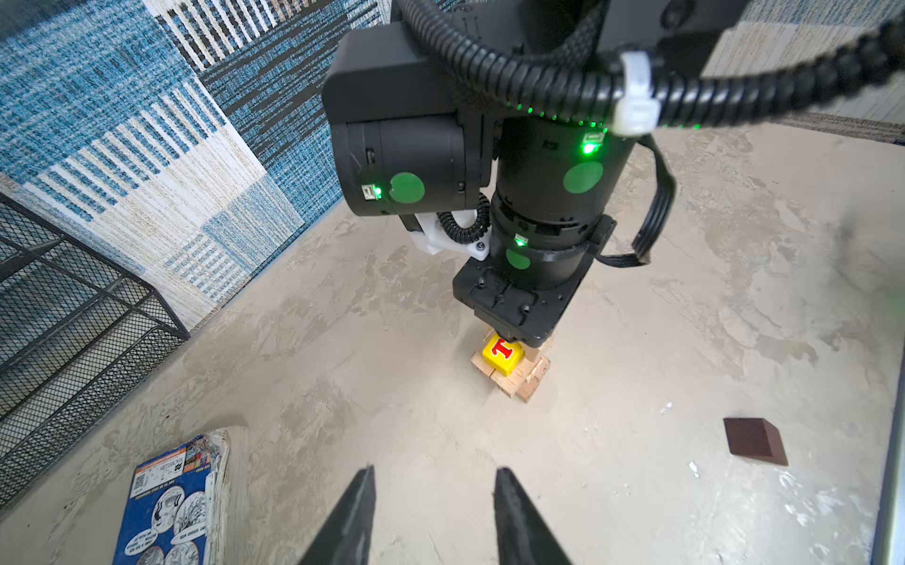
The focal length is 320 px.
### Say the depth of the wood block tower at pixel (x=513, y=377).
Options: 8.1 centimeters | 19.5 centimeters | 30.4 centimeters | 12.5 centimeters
30.4 centimeters

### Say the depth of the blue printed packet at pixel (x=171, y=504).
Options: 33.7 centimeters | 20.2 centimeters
33.7 centimeters

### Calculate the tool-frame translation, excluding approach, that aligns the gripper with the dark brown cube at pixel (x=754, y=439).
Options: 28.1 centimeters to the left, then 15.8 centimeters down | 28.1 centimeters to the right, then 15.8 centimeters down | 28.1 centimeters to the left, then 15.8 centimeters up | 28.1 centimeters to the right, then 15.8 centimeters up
28.1 centimeters to the right, then 15.8 centimeters down

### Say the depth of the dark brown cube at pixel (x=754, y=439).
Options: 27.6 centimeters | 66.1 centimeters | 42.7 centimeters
27.6 centimeters

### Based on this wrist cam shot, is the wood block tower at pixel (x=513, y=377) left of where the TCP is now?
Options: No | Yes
No

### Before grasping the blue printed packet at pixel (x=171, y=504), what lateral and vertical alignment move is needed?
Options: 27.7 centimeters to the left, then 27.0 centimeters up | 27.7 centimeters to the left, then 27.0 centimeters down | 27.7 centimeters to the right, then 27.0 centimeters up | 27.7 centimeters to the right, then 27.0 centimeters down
27.7 centimeters to the left, then 27.0 centimeters down

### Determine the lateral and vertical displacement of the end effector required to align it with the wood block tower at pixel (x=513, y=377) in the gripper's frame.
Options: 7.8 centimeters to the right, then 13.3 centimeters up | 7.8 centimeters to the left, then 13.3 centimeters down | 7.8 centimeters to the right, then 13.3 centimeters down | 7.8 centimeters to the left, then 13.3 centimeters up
7.8 centimeters to the right, then 13.3 centimeters down

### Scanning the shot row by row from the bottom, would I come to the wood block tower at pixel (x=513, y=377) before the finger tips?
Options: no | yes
no

